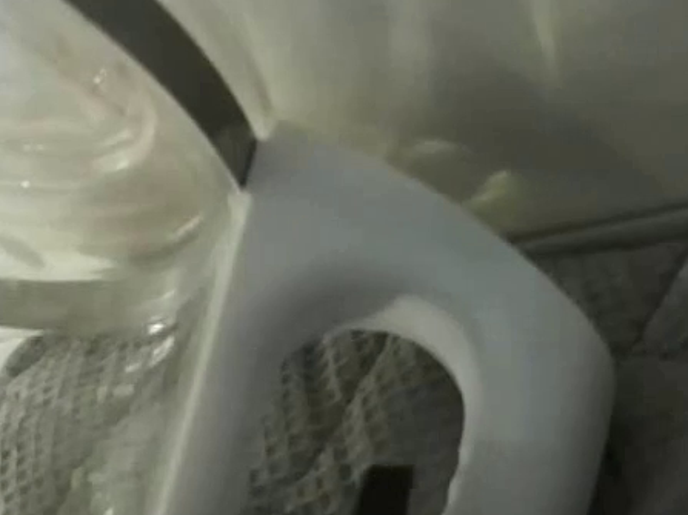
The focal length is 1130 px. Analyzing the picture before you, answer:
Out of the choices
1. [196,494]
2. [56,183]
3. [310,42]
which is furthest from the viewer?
[56,183]

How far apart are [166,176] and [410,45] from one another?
0.220 ft

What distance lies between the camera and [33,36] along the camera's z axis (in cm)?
20.7

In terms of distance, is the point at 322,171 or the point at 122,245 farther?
the point at 122,245

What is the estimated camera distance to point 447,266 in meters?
0.166

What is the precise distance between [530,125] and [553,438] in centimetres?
6.5

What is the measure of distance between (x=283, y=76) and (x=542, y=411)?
0.256 ft

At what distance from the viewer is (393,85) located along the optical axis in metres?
0.197

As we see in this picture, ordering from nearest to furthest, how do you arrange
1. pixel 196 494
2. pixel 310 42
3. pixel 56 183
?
pixel 196 494, pixel 310 42, pixel 56 183

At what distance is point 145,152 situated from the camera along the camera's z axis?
22.9cm

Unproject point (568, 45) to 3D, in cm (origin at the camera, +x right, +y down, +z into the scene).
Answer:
(3.5, -3.3, 17.8)

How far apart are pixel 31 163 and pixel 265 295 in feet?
0.317

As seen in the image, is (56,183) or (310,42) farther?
(56,183)

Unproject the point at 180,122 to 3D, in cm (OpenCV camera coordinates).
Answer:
(-2.2, -1.9, 16.7)

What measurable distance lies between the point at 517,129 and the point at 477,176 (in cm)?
1.9

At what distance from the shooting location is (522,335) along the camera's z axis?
0.161 m

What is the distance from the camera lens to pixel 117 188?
0.243 meters

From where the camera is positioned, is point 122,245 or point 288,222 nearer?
point 288,222

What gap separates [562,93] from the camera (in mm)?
188

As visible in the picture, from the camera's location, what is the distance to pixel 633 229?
219mm

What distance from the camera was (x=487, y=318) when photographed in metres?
0.163

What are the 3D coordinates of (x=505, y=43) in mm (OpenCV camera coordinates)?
(26, -34, 181)
